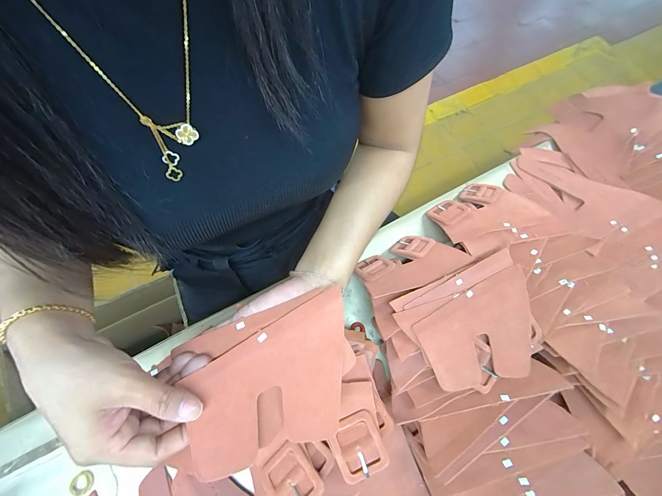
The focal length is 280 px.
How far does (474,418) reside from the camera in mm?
298

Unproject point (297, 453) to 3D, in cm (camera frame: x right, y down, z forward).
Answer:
(-3.2, 19.4, 26.5)

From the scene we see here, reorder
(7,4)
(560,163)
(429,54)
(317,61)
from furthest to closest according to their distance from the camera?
(560,163), (429,54), (317,61), (7,4)

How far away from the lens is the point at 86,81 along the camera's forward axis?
142mm

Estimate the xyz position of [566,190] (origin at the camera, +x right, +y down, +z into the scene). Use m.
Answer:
(0.382, -0.093, 0.455)

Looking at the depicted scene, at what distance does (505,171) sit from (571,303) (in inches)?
9.52

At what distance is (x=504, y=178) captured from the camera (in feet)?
1.575

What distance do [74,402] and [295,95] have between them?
0.243 metres

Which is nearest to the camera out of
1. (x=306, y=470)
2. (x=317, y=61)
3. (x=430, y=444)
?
(x=317, y=61)

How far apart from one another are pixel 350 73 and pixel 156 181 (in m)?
0.154

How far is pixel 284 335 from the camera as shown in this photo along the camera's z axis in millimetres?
250

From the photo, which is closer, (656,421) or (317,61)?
(317,61)

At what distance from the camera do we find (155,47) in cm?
14.3

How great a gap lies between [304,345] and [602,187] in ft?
1.746

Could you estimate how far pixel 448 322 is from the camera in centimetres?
31.2

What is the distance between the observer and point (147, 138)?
0.168 meters

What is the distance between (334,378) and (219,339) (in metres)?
0.112

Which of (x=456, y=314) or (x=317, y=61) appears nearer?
(x=317, y=61)

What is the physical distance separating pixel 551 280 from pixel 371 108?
0.311 m

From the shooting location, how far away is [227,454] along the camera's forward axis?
209 millimetres

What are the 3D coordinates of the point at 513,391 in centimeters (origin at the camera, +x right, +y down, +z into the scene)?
(19.6, 15.4, 30.1)

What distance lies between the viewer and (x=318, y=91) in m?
0.184

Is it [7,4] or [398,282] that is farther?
[398,282]
